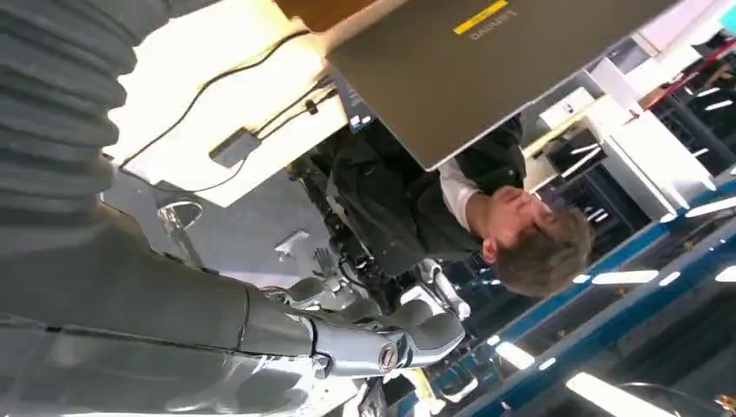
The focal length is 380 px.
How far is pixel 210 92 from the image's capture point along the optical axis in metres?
0.451

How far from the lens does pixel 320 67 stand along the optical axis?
0.541 metres

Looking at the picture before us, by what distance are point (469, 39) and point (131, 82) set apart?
0.376 m

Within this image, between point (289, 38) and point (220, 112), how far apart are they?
133 mm

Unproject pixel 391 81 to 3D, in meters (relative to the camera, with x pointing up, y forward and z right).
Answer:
(0.157, 0.453, 0.028)

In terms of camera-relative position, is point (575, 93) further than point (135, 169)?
Yes

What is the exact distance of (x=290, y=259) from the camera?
3.612 meters

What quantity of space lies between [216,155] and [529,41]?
439mm

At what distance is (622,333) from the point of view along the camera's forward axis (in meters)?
3.602

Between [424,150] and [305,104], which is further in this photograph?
[305,104]

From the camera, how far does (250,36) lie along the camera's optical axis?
417mm

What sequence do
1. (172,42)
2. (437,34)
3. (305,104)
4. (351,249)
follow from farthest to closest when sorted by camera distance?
(351,249) > (305,104) > (437,34) > (172,42)

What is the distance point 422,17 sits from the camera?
492 millimetres

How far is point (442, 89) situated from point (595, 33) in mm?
171

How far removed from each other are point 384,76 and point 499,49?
13.6 centimetres

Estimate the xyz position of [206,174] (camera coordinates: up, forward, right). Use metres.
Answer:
(0.059, 0.595, -0.258)

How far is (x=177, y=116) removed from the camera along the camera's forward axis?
45.2cm

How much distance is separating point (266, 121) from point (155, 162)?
166 millimetres

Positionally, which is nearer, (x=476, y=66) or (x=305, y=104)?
(x=476, y=66)

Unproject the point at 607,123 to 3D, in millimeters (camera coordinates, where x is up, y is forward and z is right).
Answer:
(686, 2915, 1873)

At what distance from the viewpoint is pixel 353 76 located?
0.477 meters

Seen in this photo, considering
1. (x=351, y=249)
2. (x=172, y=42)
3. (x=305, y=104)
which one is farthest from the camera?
(x=351, y=249)

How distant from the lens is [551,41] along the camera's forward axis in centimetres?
41.1
